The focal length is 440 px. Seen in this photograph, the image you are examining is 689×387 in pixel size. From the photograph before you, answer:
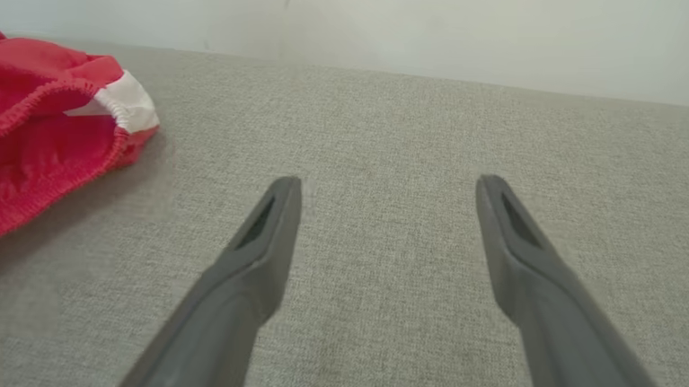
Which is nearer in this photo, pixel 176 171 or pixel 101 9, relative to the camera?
pixel 176 171

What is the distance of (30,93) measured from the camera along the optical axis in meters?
0.22

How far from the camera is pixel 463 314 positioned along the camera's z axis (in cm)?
18.6

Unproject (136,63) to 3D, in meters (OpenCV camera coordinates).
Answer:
(-0.170, -0.108, 0.373)

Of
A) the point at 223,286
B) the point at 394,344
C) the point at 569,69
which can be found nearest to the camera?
the point at 223,286

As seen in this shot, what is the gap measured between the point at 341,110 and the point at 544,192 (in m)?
0.15

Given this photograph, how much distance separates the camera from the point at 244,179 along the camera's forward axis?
9.78 inches

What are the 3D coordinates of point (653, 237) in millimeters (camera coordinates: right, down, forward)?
(161, 24, 216)

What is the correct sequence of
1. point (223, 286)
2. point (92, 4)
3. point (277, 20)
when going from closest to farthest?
point (223, 286) < point (277, 20) < point (92, 4)

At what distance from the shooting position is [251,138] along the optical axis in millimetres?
279

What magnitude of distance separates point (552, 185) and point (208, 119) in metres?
0.22

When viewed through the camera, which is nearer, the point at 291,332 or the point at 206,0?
the point at 291,332

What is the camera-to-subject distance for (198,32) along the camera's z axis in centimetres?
57.7

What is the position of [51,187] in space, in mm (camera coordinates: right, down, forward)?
(-135, -4, 219)

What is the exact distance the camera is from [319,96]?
329 mm

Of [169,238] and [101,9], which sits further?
[101,9]

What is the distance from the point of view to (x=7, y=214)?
0.691 feet

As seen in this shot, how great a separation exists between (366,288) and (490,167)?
0.11m

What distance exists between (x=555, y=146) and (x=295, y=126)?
17.3 cm

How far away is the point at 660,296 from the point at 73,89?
29.1 centimetres

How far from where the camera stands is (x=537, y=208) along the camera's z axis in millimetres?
231

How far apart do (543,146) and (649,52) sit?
30.1 centimetres

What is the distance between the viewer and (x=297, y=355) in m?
0.18
